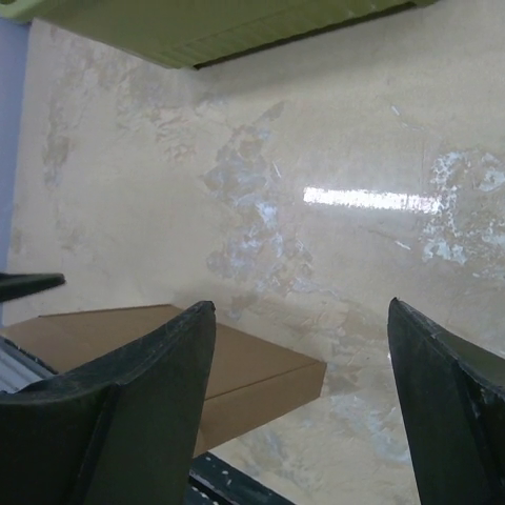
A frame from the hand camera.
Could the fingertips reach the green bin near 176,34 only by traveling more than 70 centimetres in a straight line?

No

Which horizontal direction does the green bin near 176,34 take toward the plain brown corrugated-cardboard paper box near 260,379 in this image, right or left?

Right

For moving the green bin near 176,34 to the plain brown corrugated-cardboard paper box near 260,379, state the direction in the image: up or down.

Down

